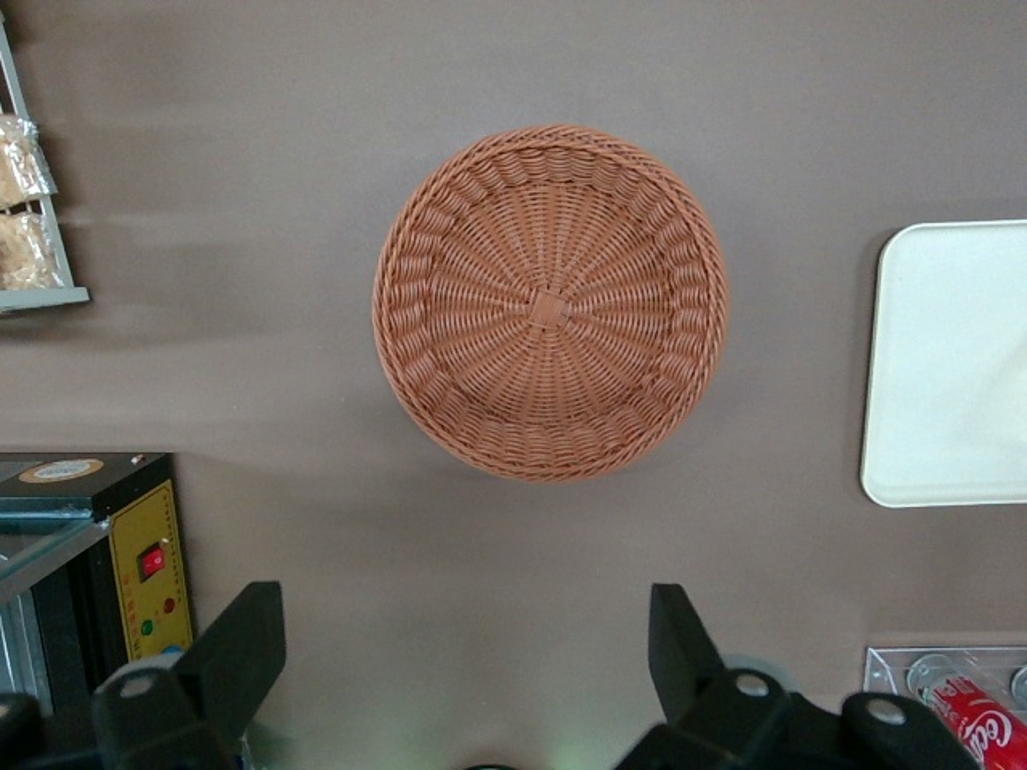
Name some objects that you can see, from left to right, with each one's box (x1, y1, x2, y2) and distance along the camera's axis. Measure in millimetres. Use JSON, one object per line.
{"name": "packaged bread", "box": [0, 212, 64, 290], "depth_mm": 523}
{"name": "black and yellow machine", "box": [0, 452, 194, 712], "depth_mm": 491}
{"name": "round wicker basket", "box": [374, 125, 727, 481], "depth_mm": 554}
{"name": "white rectangular tray", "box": [862, 220, 1027, 507], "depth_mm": 585}
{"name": "red soda bottle", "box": [907, 654, 1027, 770], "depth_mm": 547}

